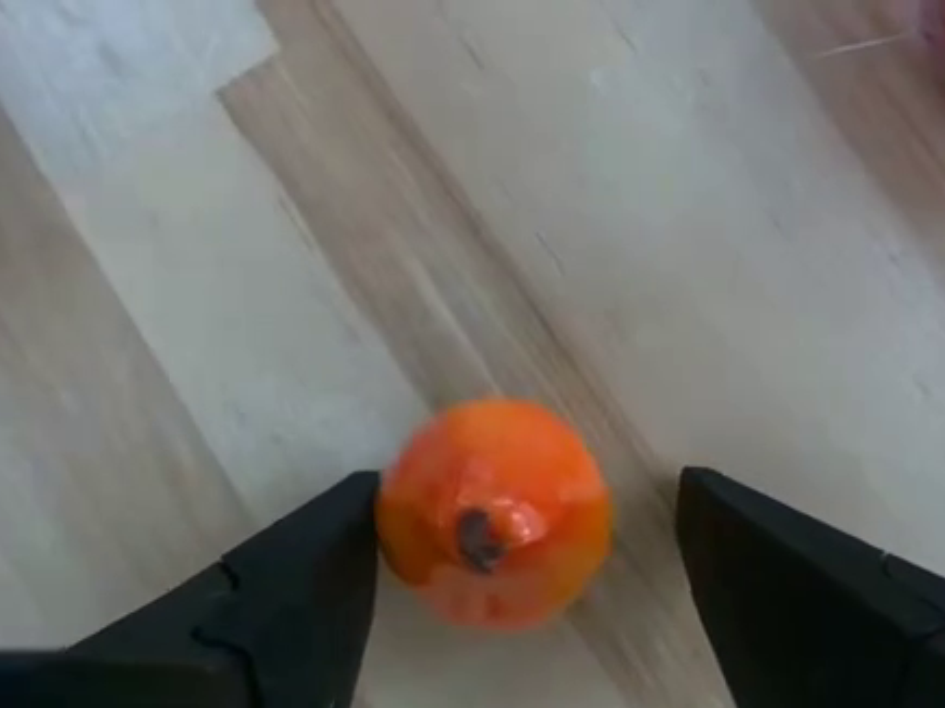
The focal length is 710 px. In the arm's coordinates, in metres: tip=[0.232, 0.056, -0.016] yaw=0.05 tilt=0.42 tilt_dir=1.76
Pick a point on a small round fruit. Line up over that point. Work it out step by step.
Small round fruit: pixel (494, 515)
Where the gripper would land: (544, 507)
Gap right in the image: about -0.006 m
Gap up in the image: about 0.002 m
Image right, in the arm's axes = (cos(yaw), sin(yaw)) = (cos(0.05), sin(0.05)) = (0.999, 0.050)
Image up, in the arm's axes = (-sin(yaw), cos(yaw)) = (-0.050, 0.999)
Move = gap right * image right + gap up * image up = -0.006 * (0.999, 0.050) + 0.002 * (-0.050, 0.999) = (-0.006, 0.002) m
Target = tip + move = (0.232, 0.056) + (-0.006, 0.002) = (0.226, 0.058) m
Distance to move = sqrt((-0.006)^2 + 0.002^2) = 0.006 m
Lined up before the move (within 0.02 m)? 0.006 < 0.02, so yes
